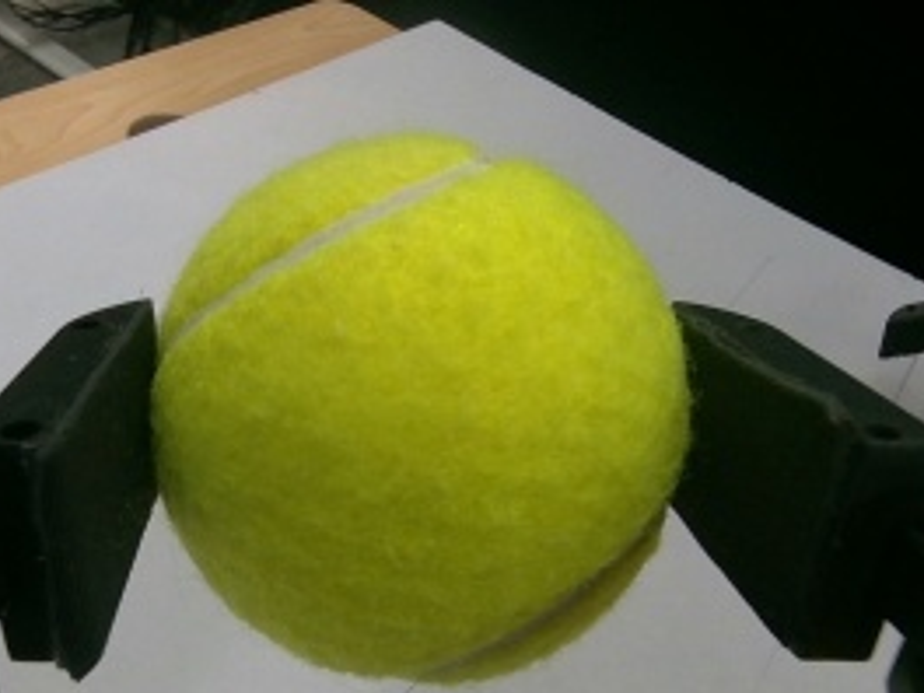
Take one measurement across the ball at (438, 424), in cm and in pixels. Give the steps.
True size ≈ 6.3 cm
Edges: (198, 251), (620, 556)
Size in the image = √((620 - 198)² + (556 - 251)²) = 521 px
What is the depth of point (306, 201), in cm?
8.7
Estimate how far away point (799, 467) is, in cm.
8.3
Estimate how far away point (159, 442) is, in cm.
9.8
